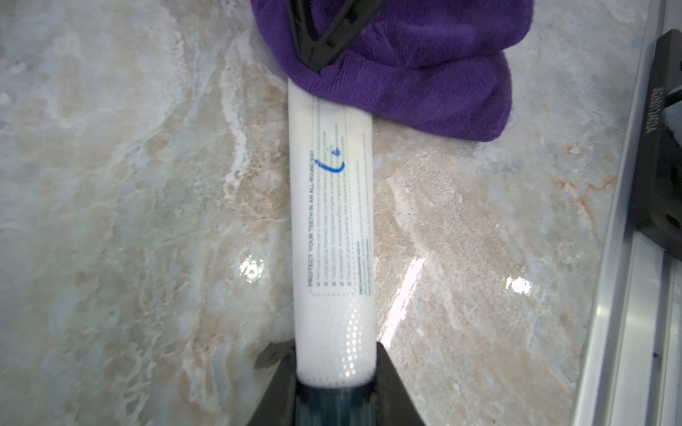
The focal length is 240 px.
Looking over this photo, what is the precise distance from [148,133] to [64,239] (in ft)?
0.168

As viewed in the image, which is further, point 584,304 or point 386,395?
point 584,304

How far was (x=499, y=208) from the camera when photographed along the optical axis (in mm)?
139

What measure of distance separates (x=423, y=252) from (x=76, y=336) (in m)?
0.146

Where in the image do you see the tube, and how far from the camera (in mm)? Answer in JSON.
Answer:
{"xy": [333, 220], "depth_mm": 92}

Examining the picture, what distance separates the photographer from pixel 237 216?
0.354ft

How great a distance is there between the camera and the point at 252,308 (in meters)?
0.100

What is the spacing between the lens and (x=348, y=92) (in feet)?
0.371

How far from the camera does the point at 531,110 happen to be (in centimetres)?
16.3

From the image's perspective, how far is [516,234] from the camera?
136 millimetres

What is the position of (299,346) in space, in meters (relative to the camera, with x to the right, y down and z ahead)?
(-0.013, 0.041, 0.079)

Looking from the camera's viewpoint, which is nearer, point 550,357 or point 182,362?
point 182,362

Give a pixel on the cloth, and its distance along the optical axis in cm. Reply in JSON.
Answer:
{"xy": [425, 66], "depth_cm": 12.7}

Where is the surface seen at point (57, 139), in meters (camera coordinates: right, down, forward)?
(-0.120, -0.030, 0.102)

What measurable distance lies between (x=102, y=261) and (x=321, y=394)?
9.7cm

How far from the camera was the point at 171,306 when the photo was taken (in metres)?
0.095

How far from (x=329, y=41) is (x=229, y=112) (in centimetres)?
5.7

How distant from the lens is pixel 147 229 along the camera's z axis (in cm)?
10.0

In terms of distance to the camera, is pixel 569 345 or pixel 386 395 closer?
pixel 386 395
